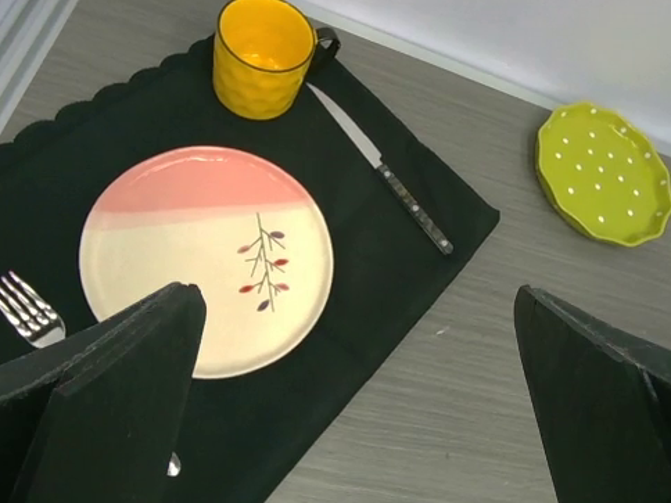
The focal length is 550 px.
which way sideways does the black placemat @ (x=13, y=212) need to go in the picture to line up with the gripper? Right.
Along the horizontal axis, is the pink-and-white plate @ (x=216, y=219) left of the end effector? Yes.
